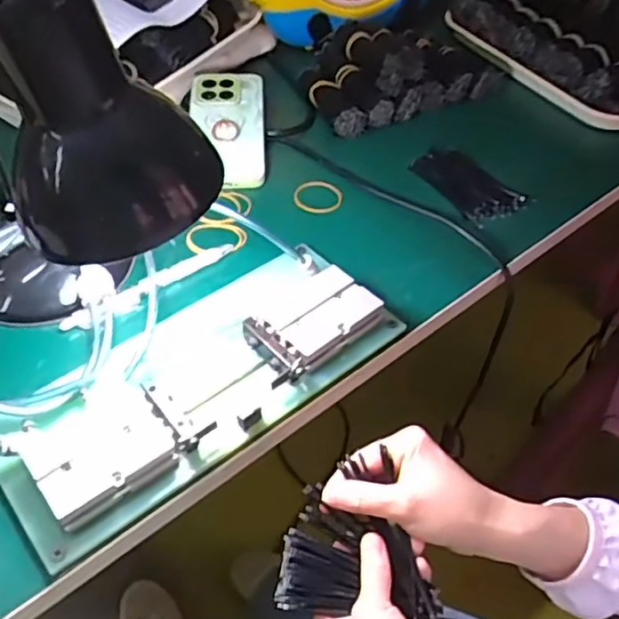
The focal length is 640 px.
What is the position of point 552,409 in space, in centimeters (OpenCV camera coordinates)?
(39.2, 16.1, 103.4)

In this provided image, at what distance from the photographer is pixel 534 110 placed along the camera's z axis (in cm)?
76.4

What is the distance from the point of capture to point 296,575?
39.8 centimetres

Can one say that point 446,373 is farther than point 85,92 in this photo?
Yes

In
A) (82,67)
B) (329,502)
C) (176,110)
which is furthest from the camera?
(329,502)

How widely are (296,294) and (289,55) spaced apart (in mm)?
421

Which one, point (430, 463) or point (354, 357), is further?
point (354, 357)

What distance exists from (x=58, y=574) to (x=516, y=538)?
0.884 feet

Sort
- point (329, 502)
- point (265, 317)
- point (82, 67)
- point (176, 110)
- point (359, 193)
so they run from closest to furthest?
1. point (82, 67)
2. point (176, 110)
3. point (329, 502)
4. point (265, 317)
5. point (359, 193)

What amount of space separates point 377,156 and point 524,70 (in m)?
0.219

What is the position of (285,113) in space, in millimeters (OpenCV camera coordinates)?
(-26, -205, 673)

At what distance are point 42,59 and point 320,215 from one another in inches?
12.53

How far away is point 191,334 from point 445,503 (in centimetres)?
20.4

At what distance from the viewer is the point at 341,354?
458 millimetres

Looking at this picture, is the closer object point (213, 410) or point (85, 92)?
point (85, 92)

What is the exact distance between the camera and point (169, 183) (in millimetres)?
339

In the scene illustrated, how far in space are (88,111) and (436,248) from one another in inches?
12.45

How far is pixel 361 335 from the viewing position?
1.517 ft

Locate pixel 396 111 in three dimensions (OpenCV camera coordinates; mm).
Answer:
(90, -205, 666)

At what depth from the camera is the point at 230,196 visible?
58.9 centimetres

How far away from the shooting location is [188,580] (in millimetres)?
1003

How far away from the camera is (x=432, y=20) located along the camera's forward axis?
784 millimetres

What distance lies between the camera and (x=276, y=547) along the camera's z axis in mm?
1080
